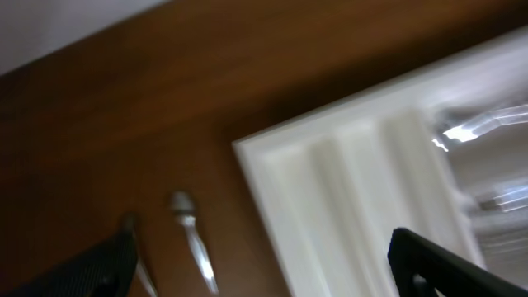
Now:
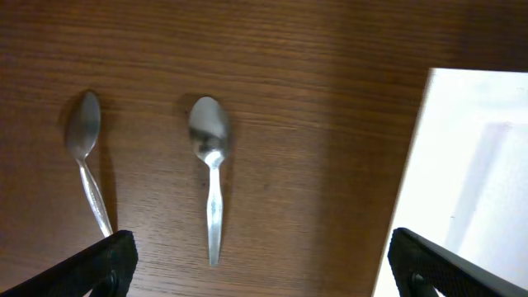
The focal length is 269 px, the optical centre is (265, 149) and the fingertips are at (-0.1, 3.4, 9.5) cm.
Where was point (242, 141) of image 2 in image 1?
[202, 207]
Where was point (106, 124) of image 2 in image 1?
[138, 226]
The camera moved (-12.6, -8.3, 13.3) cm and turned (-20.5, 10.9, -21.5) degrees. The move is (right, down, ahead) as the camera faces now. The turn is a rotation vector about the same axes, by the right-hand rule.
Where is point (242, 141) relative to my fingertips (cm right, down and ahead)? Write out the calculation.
Same point in image 1: (202, 207)
Lens distortion: small
Corrected for the turn = (202, 207) rotated by (20.5, -10.9, 21.5) degrees = (145, 73)
Parallax in x = 145 - 242 = -97 px
Pixels from centre = 145 - 265 = -120 px
Depth = (focal length × move right - pixels from centre × move ahead) / parallax = (269 × (-12.6) - (-120) × 13.3) / (-97) = (-3389.4 - (-1596)) / (-97) = -1793.4 / (-97) = 18.5 cm
Right of the camera = (x - centre x) × depth / focal length = (242 - 265) × 18.5 / 269 = -1.6 cm
Down from the camera = (y - centre y) × depth / focal length = (141 - 149) × 18.5 / 269 = -0.6 cm
From the fingertips = (right, down, depth) - fingertips = (-1.6, -0.6, 18.5) - (-0.1, 3.4, 9.5) = (-1.5, -4.0, 9.0) cm
Between the fingers? no
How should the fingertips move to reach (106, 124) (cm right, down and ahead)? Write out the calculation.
Same point in image 1: (138, 226)
Lens distortion: small
Corrected for the turn = (138, 226) rotated by (20.5, -10.9, 21.5) degrees = (66, 65)
Parallax in y = 65 - 124 = -59 px
Pixels from centre = 65 - 149 = -84 px
Depth = (focal length × move down - pixels from centre × move ahead) / parallax = (269 × (-8.3) - (-84) × 13.3) / (-59) = (-2232.7 - (-1117.2)) / (-59) = -1115.5 / (-59) = 18.9 cm
Right of the camera = (x - centre x) × depth / focal length = (106 - 265) × 18.9 / 269 = -11.2 cm
Down from the camera = (y - centre y) × depth / focal length = (124 - 149) × 18.9 / 269 = -1.8 cm
From the fingertips = (right, down, depth) - fingertips = (-11.2, -1.8, 18.9) - (-0.1, 3.4, 9.5) = (-11.1, -5.2, 9.4) cm
Between the fingers? no
